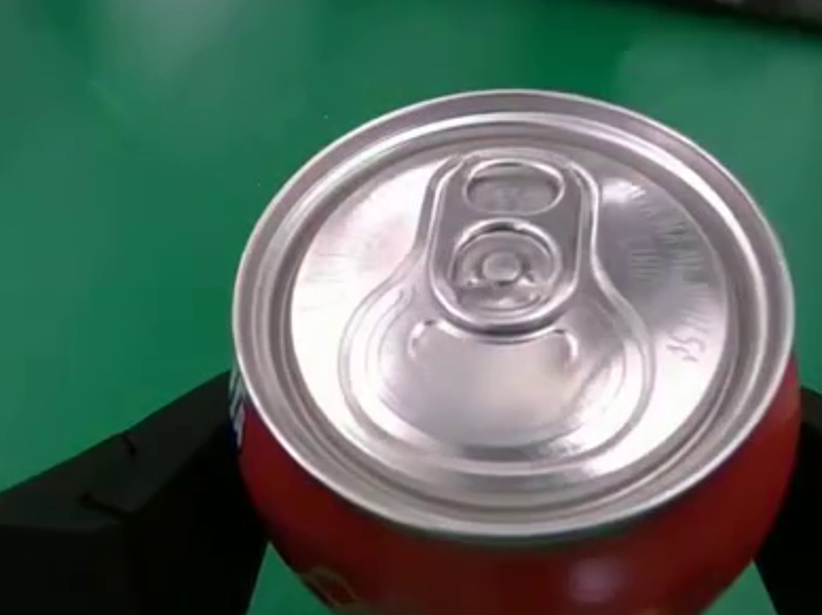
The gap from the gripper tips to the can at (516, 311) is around 1.5 inches.
